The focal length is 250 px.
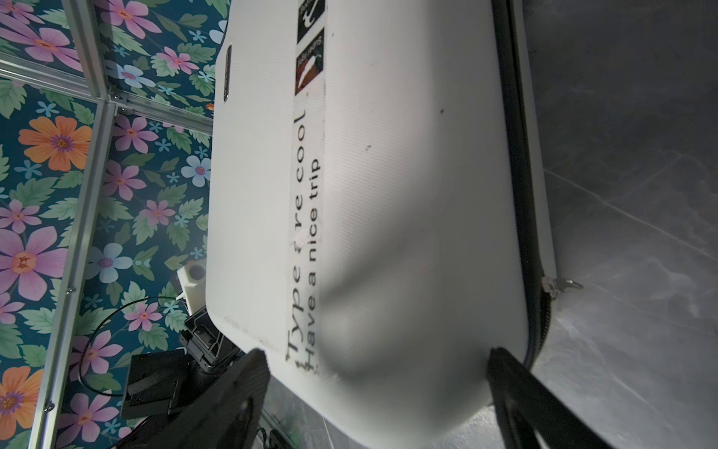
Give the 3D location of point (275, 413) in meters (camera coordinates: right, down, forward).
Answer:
(-0.237, 0.438, 0.599)

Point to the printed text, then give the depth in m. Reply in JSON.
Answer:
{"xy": [307, 249], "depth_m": 0.112}

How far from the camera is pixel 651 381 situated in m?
0.17

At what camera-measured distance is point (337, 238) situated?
0.10m

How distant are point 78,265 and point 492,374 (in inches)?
33.53

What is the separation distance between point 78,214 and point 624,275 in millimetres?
947

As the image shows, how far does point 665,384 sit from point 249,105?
1.123 ft

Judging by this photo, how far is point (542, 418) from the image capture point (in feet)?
0.21

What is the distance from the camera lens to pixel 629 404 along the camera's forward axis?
0.584ft

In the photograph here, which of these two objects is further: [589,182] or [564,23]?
[564,23]

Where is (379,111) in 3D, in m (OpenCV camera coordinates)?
(0.002, -0.036, 0.092)

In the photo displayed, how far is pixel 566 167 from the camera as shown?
22.0 cm

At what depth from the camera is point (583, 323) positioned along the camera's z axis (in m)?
0.20

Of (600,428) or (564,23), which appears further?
(564,23)

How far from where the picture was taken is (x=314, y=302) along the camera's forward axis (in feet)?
0.34

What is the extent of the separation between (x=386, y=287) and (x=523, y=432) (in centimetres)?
5.6

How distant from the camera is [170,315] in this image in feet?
2.22

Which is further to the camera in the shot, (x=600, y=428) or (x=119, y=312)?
(x=119, y=312)
